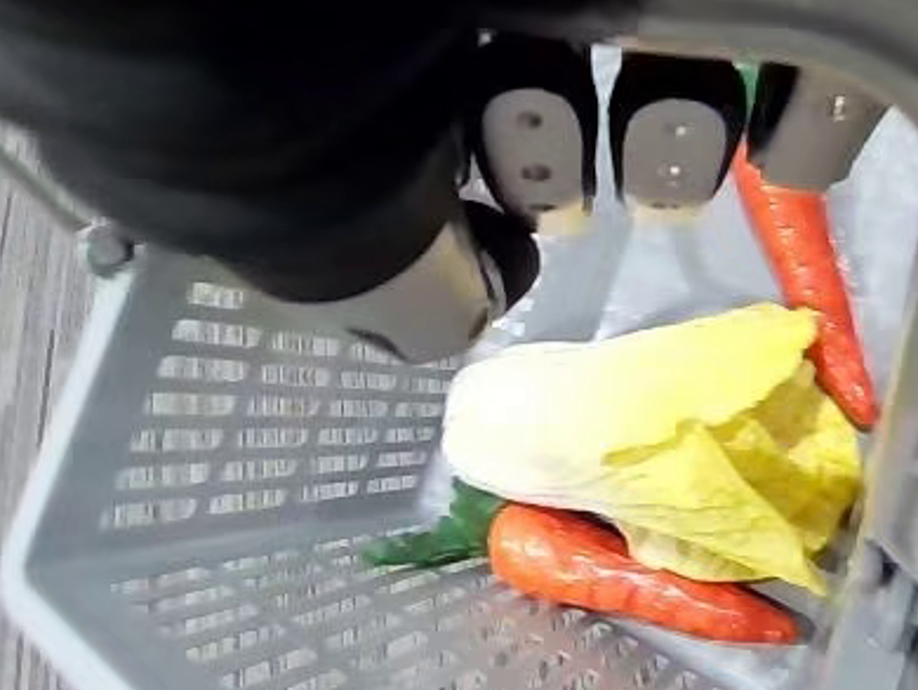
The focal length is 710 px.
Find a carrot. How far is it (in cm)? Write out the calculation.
Location: (554, 556)
Opposite edges: (490, 536), (796, 624)
Apparent size = sqrt((796 - 490)^2 + (624 - 536)^2) = 318 px
Physical size: about 13.7 cm
Distance from the camera = focal length * physical size / apparent size = 710 * 13.7 / 318 = 30.6 cm
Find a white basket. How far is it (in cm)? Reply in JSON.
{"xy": [224, 458], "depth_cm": 29.7}
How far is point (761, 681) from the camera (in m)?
0.311
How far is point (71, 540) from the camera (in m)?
0.258
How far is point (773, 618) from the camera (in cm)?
29.8
